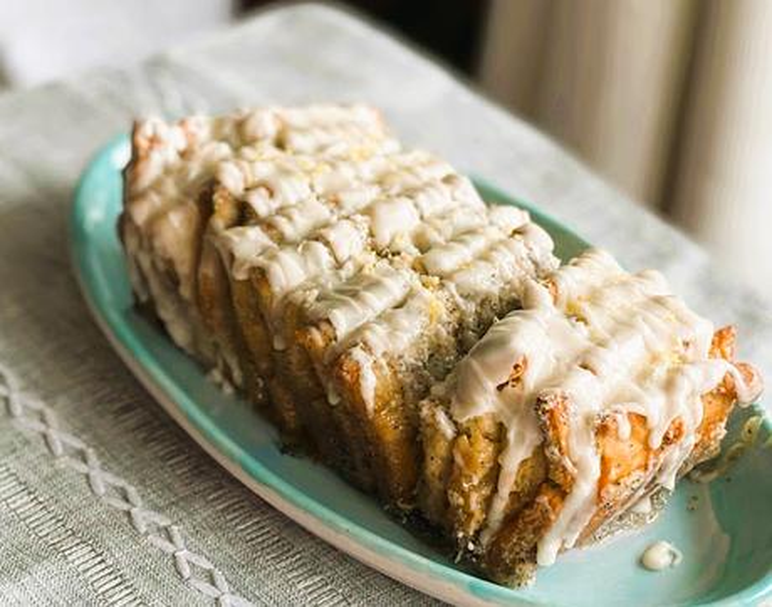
1. What's the distance to the baked bread loaf at 422,327 from the camera position (inches)? Roughly is fine.
The camera is 21 in from the baked bread loaf at 422,327.
